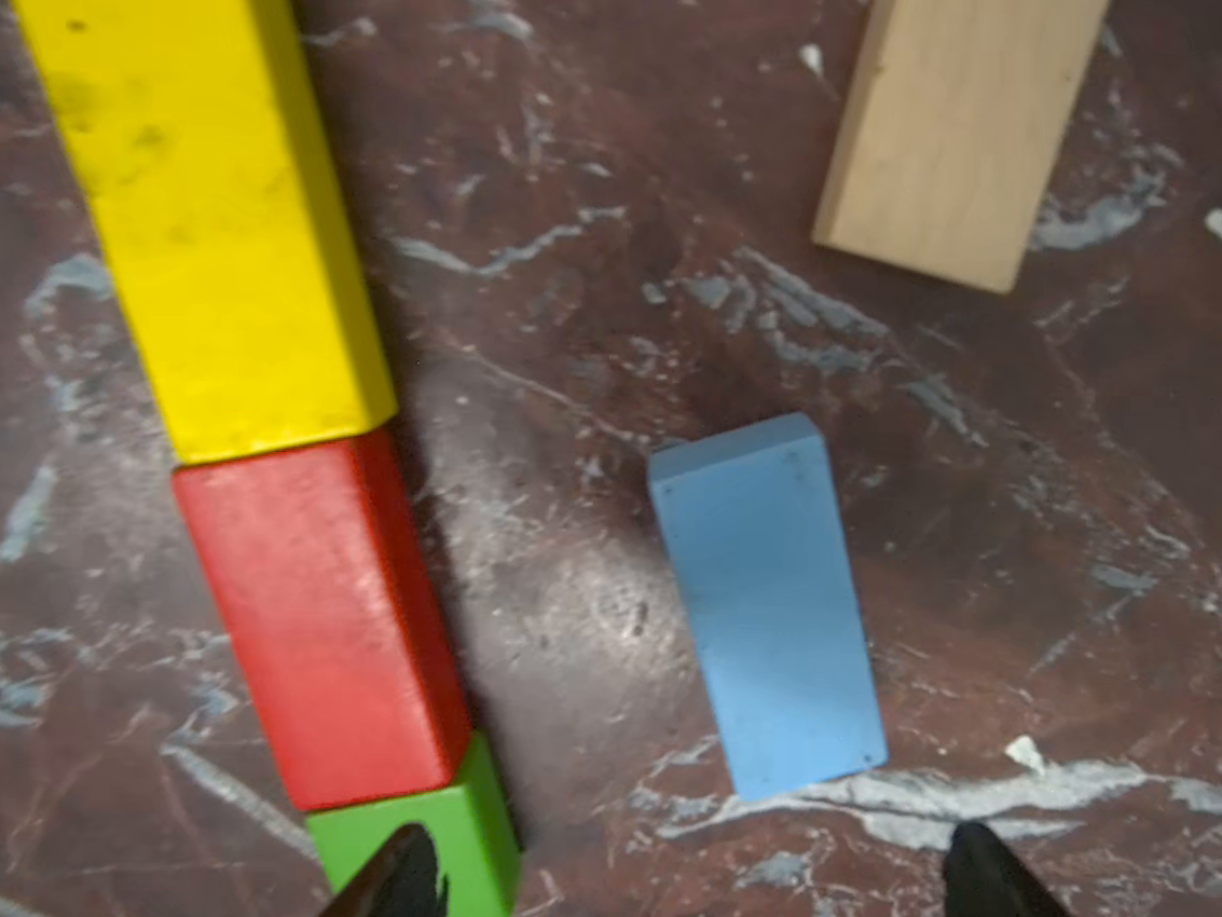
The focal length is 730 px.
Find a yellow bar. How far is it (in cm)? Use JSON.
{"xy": [187, 123], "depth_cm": 9.9}
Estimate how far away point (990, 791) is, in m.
0.154
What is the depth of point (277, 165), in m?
0.101
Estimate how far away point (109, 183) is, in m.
0.101
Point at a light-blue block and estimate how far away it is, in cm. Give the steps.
Pixel: (767, 610)
Edges: (690, 630), (853, 586)
Span in the image = sqrt((853 - 690)^2 + (630 - 586)^2) = 169 px
Actual span ≈ 2.8 cm
Distance = focal length * actual span / span in the image = 730 * 2.8 / 169 = 12.1 cm
